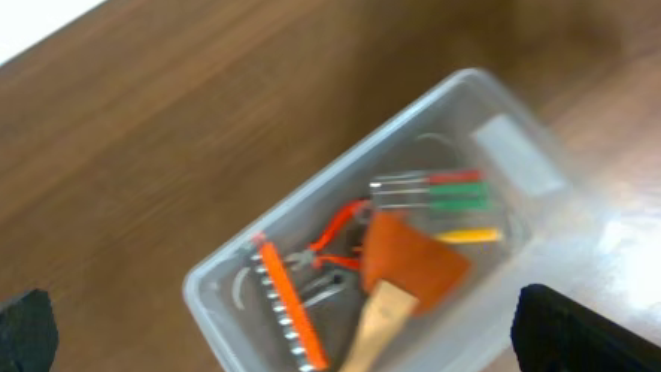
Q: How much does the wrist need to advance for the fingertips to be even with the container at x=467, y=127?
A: 0.360 meters.
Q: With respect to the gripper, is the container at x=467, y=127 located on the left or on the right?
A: Right.
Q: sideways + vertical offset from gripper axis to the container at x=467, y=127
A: Right 0.175 meters and down 0.124 meters.
